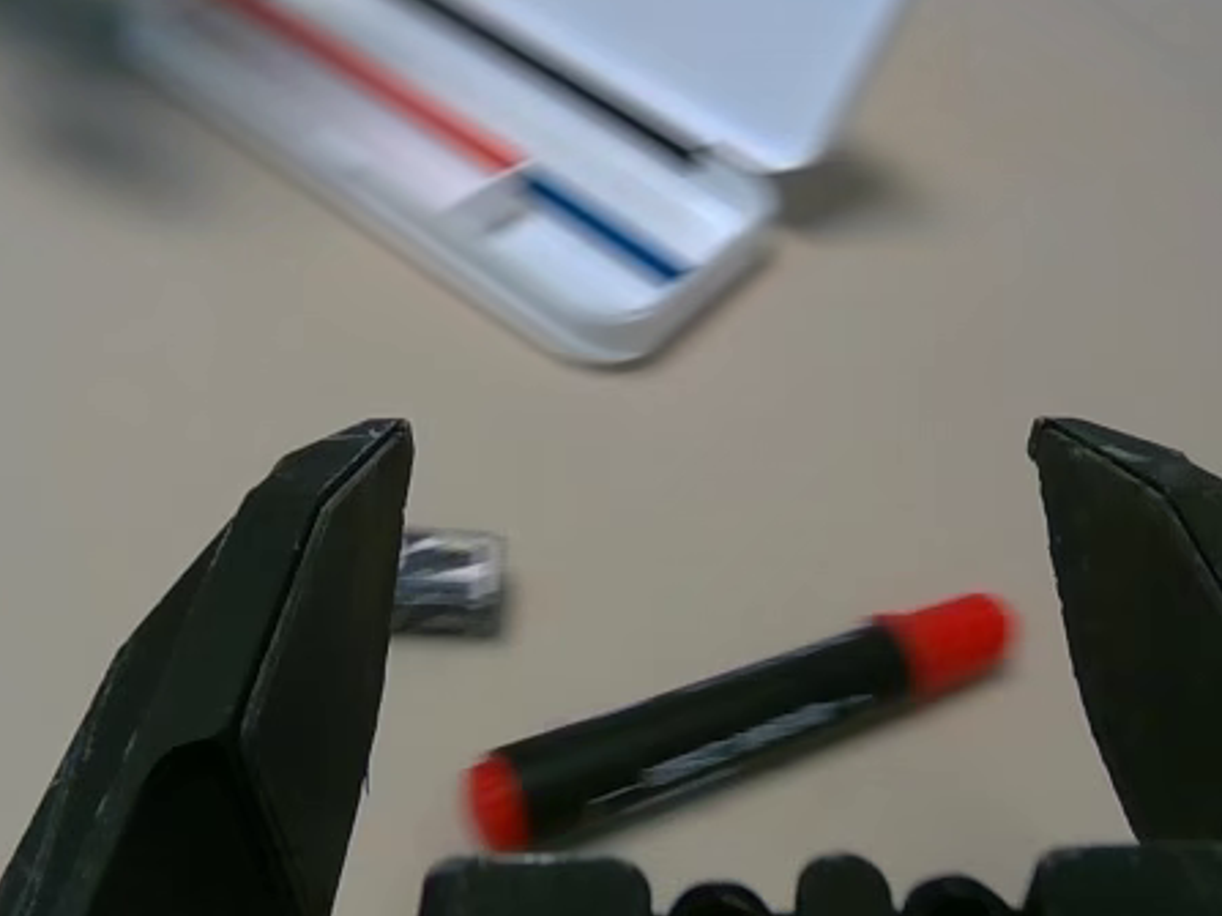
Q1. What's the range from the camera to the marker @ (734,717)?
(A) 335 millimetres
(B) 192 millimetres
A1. (B) 192 millimetres

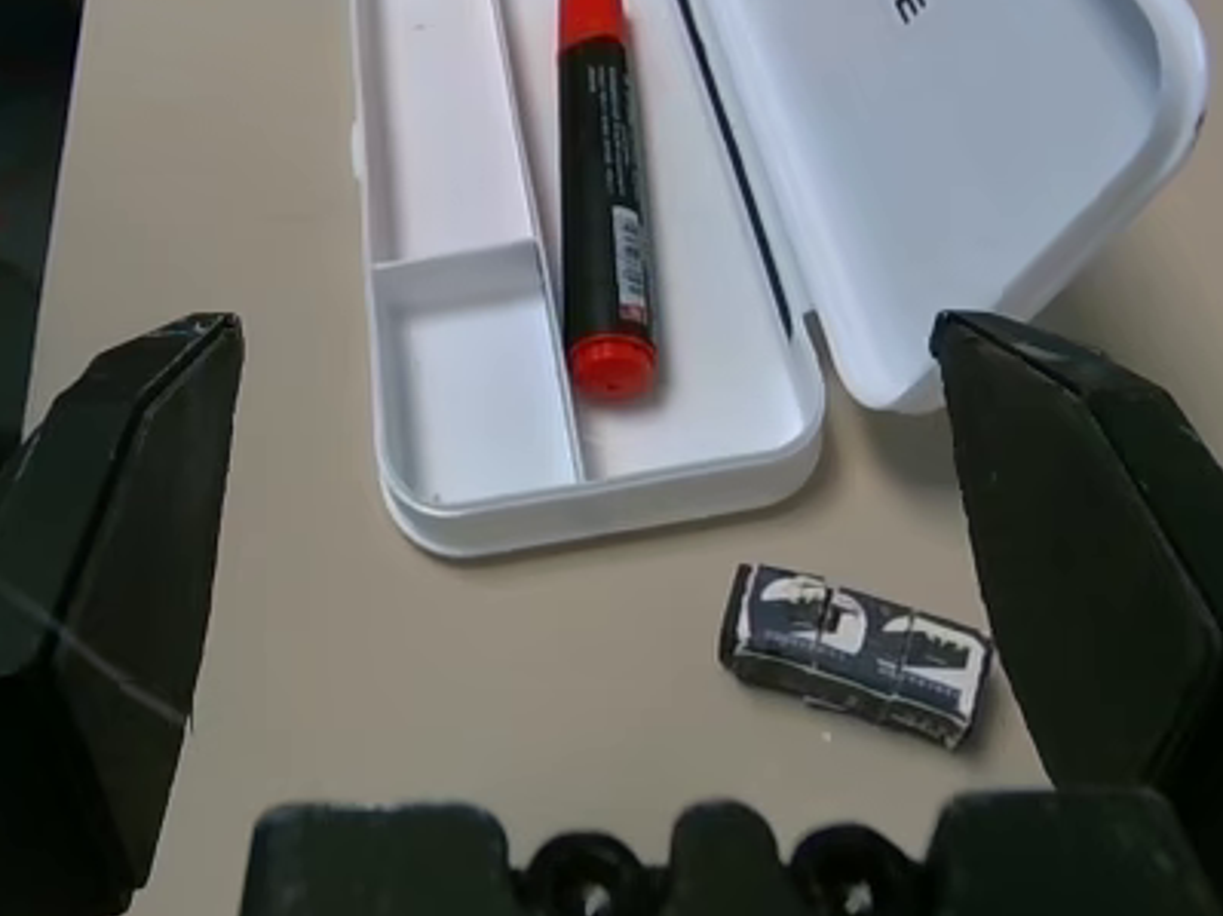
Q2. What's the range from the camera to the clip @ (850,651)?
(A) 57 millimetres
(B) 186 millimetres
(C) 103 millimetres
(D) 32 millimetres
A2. (B) 186 millimetres

